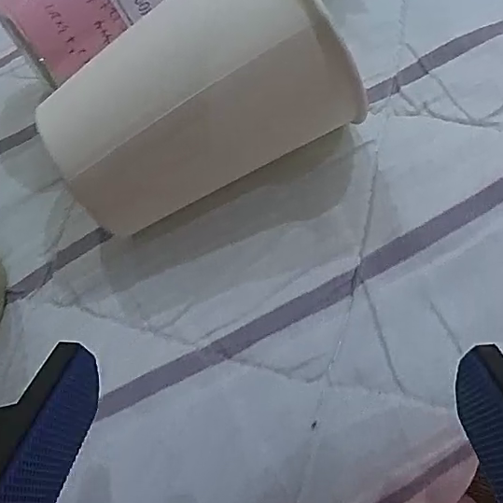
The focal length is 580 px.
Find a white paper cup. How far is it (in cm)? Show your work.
Location: (240, 72)
Edges: (56, 164), (327, 13)
Apparent size = sqrt((327 - 56)**2 + (164 - 13)**2) = 310 px
True size ~ 8.5 cm
Distance = focal length * true size / apparent size = 580 * 8.5 / 310 = 15.9 cm
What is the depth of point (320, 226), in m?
0.183
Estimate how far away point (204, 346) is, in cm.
16.9
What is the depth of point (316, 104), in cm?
16.1
